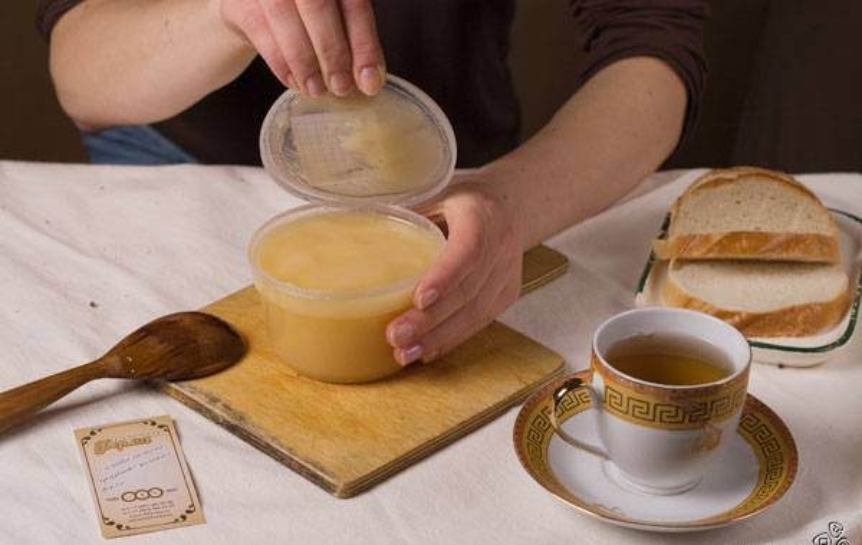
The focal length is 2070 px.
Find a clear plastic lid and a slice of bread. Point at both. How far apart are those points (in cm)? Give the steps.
Clear plastic lid: at (359, 145), depth ≈ 121.0 cm
Slice of bread: at (762, 294), depth ≈ 124.2 cm
Offset across the image ≈ 25.5 cm
Depth offset = 124.2 - 121.0 = 3.2 cm
Distance = √(offset across the image² + depth offset²) = √(25.5² + 3.2²) = 25.7 cm
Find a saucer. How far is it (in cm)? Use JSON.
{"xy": [677, 512], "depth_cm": 107.6}
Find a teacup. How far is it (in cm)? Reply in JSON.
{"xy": [660, 411], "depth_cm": 104.6}
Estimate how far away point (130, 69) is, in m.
1.426
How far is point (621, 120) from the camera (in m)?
1.396
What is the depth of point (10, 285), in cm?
126.7
